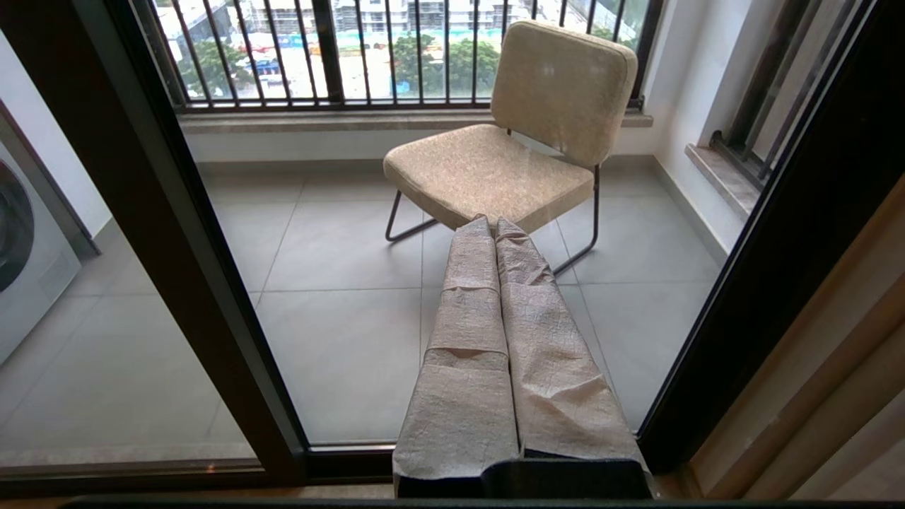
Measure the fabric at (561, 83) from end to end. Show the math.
Physical size ~ 38.6 cm
Edges: (542, 142), (578, 33)
Apparent size = sqrt((578 - 542)**2 + (142 - 33)**2) = 115 px
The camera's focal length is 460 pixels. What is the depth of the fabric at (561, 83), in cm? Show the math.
Distance = focal length * physical size / apparent size = 460 * 38.6 / 115 = 154.4 cm
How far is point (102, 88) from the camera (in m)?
0.488
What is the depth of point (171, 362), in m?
1.460
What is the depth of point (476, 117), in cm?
211.5
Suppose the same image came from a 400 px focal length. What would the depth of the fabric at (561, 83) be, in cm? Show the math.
Distance = focal length * physical size / apparent size = 400 * 38.6 / 115 = 134.3 cm
